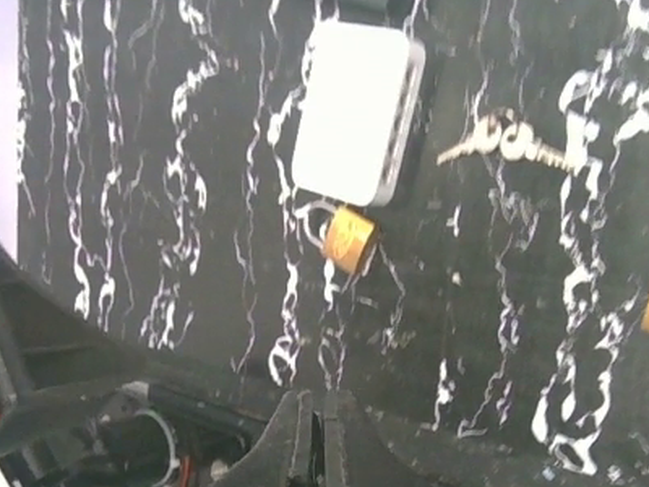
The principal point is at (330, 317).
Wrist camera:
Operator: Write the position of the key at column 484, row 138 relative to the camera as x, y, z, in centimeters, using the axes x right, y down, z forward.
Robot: 9.0, -10.4, 41.0
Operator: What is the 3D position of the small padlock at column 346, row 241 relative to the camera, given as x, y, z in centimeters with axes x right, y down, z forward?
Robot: 1.0, -5.0, 46.3
